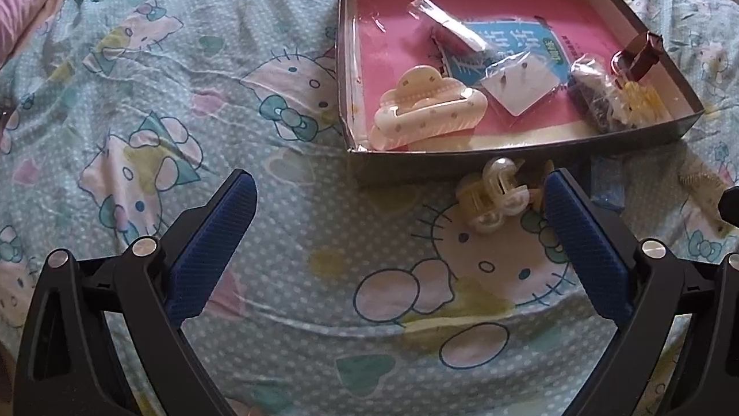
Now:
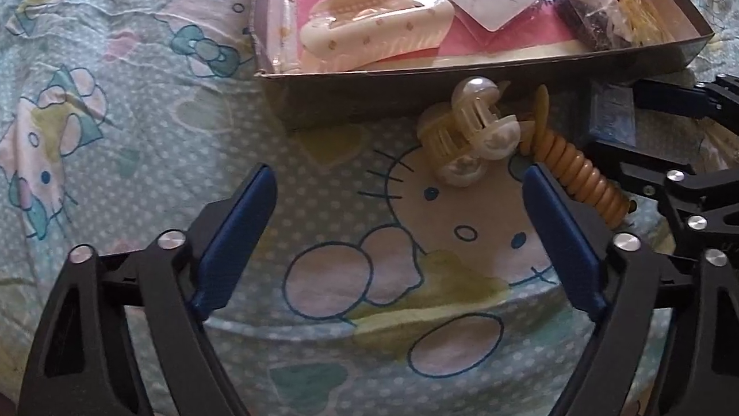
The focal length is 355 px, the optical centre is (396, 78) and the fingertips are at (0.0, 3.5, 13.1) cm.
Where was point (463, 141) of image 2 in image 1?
[489, 201]
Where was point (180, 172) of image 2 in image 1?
[274, 214]
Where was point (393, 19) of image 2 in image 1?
[442, 109]
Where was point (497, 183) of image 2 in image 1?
[511, 232]
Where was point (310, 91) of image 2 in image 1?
[383, 163]
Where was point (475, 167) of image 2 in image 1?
[496, 220]
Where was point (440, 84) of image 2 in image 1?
[475, 161]
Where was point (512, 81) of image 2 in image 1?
[526, 159]
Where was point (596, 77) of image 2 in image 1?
[594, 154]
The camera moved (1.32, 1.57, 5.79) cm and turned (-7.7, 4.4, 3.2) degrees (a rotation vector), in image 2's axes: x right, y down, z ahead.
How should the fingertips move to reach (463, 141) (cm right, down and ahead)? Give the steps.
Same point in image 1: (489, 201)
Lens distortion: small
Without the rotation = (489, 201) rotated by (7.7, -4.4, -3.2) degrees = (463, 144)
Disparity in y = 144 − 141 = 3 px, too small to triangulate
Depth ≈ 13.5 cm
Right of the camera = (x − centre x) × depth / focal length = (463 − 396) × 13.5 / 355 = 2.5 cm
Down from the camera = (y − centre y) × depth / focal length = (141 − 78) × 13.5 / 355 = 2.4 cm
Offset = (right, down, depth) − fingertips = (2.5, 2.4, 13.5) − (0.0, 3.5, 13.1) = (2.5, -1.1, 0.4) cm
Between the fingers? maybe
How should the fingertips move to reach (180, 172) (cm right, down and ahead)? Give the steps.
Same point in image 1: (274, 214)
Lens distortion: too large to triangulate
Depth ≈ 13.1 cm
Right of the camera ≈ -9.5 cm
Down from the camera ≈ 4.2 cm
Offset = (right, down, depth) − fingertips = (-9.5, 4.2, 13.1) − (0.0, 3.5, 13.1) = (-9.5, 0.7, 0.0) cm
Between the fingers? no
